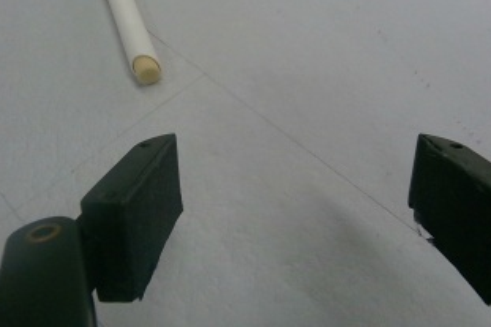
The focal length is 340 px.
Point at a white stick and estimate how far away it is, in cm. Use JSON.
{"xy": [142, 59], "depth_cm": 14.9}
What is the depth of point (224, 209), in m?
0.127
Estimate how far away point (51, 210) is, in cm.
12.2
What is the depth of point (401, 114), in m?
0.157
